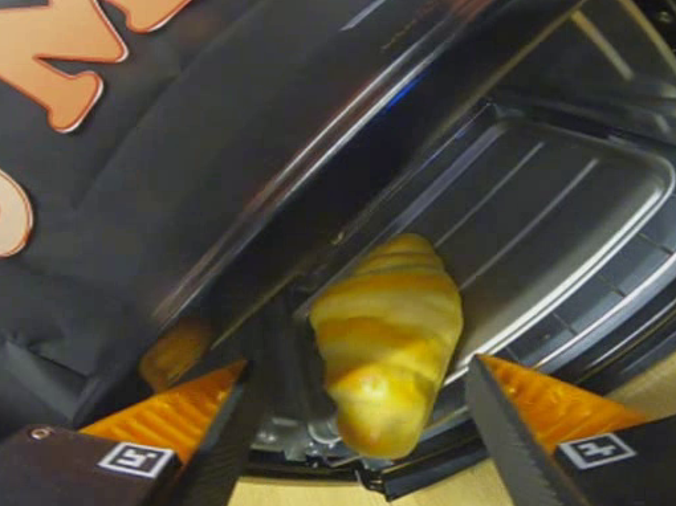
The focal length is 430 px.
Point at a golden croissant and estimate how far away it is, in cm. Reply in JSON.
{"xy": [386, 315], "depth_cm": 18.1}
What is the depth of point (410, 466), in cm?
21.6
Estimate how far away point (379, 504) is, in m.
0.238
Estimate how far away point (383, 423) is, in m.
0.155
